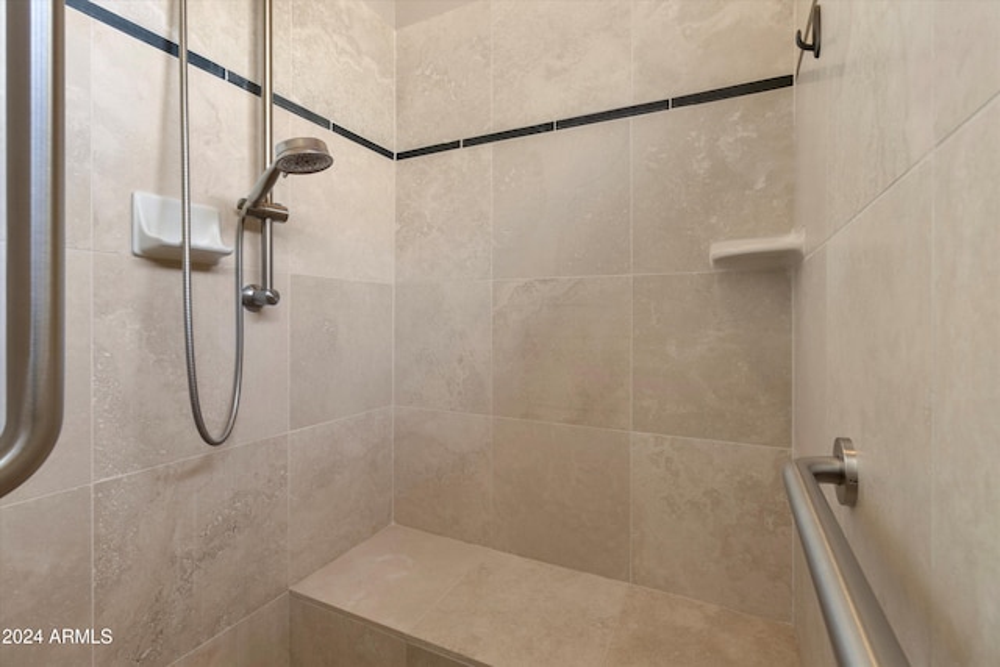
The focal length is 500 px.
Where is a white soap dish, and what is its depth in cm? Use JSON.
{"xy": [169, 230], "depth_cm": 76.7}
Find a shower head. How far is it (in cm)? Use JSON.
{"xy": [289, 164], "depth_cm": 76.6}
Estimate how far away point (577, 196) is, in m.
1.047
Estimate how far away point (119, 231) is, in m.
0.731
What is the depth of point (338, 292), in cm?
108.8
